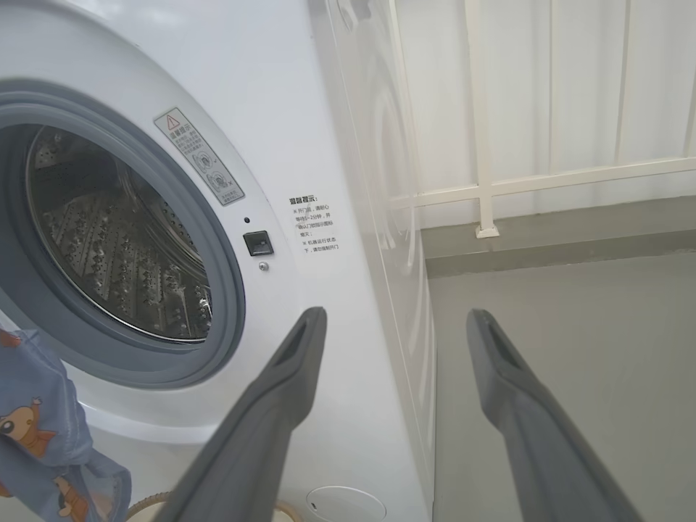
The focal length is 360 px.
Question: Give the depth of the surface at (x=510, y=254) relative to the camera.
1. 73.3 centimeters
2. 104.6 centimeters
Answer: 2. 104.6 centimeters

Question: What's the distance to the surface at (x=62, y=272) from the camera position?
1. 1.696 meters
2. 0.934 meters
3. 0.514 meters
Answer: 3. 0.514 meters

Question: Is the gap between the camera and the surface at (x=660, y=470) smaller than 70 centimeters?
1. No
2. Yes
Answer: 2. Yes

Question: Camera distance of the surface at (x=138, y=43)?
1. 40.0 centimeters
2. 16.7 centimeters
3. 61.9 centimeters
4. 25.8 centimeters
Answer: 4. 25.8 centimeters

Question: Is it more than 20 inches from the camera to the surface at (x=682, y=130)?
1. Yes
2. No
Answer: 1. Yes

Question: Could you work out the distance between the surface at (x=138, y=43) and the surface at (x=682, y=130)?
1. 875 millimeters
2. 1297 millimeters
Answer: 2. 1297 millimeters

